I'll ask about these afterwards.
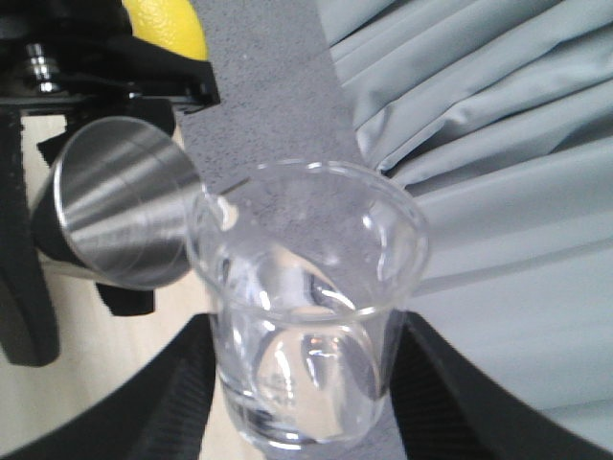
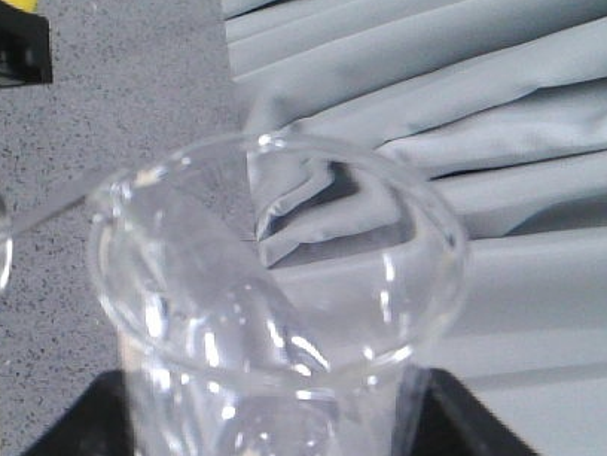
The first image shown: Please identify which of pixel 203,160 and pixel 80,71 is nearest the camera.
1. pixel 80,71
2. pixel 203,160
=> 1
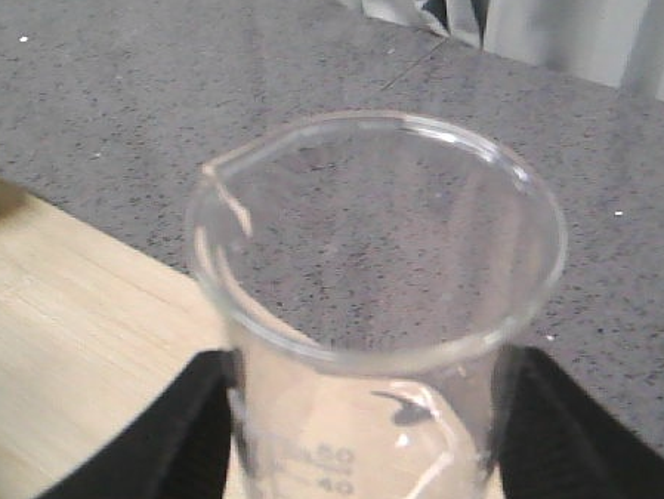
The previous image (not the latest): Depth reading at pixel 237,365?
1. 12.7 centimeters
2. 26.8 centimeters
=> 1
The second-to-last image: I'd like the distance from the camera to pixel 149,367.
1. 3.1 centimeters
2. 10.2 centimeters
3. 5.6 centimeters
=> 2
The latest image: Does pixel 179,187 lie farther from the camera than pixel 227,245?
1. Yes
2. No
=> 1
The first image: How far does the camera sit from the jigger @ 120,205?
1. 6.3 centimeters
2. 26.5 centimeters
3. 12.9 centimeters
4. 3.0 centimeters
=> 3
